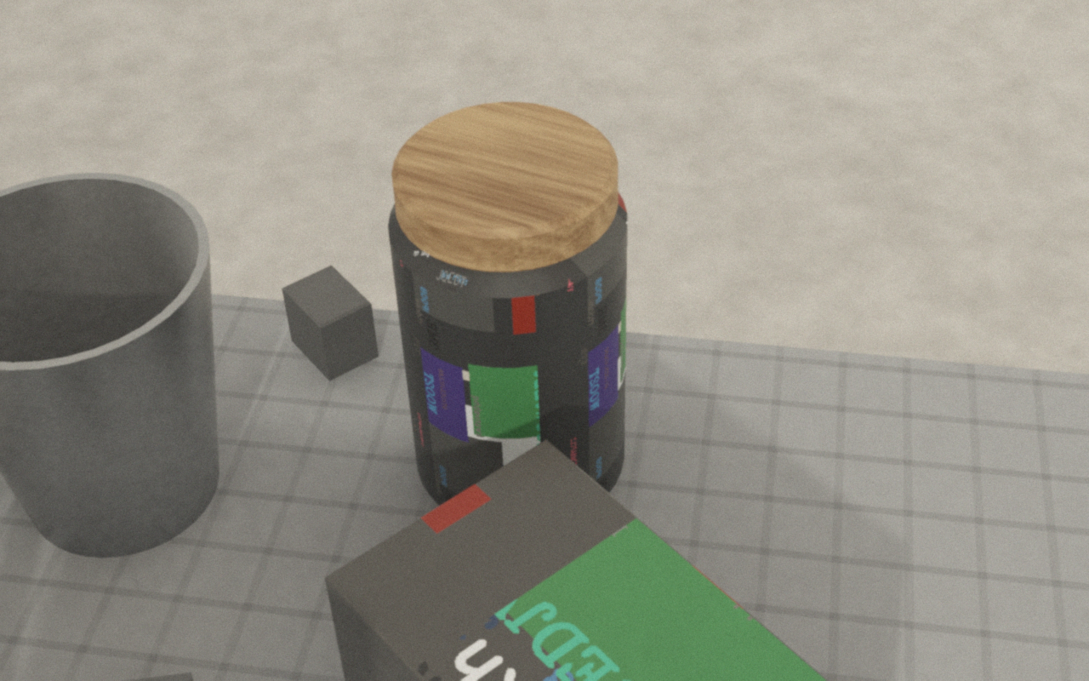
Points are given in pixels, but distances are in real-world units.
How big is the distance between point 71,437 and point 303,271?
114.7 centimetres

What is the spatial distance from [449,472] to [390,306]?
3.507 ft

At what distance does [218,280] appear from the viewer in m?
1.560

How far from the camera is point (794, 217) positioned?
1611 mm

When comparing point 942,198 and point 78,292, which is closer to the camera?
point 78,292

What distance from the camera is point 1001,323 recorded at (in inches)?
58.34

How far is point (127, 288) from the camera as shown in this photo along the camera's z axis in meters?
0.489

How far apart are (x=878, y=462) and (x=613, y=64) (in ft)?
4.556

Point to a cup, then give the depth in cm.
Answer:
(122, 403), 42.7 cm

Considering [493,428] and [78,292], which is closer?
[493,428]

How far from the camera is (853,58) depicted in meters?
1.833

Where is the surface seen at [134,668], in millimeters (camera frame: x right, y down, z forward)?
(-120, 96, 447)

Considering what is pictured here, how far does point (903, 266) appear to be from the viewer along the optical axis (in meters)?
1.547

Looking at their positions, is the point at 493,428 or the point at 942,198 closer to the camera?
the point at 493,428

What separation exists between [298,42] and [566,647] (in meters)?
1.626

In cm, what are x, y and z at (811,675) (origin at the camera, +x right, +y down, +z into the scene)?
(6.1, 7.6, 34.9)

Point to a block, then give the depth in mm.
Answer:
[330, 322], 518 mm

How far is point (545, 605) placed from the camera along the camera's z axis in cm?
36.6

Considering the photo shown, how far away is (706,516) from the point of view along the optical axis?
0.484 metres
